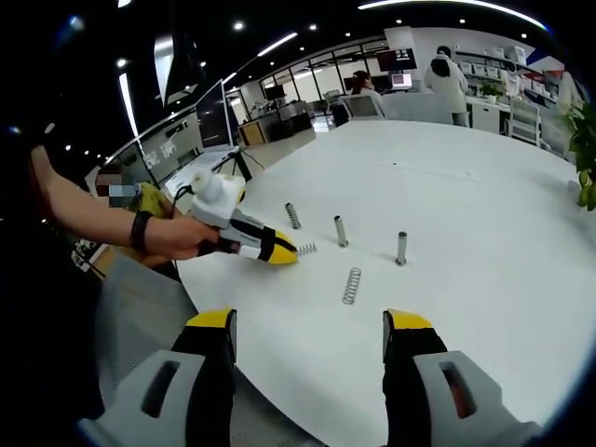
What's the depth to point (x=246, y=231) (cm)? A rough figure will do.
31 cm
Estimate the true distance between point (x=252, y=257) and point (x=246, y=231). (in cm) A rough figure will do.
5 cm
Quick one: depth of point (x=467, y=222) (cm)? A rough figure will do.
27 cm
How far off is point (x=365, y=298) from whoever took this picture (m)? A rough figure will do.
0.24 m
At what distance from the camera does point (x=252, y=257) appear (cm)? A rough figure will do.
29 cm
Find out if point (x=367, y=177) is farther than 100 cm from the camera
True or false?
false
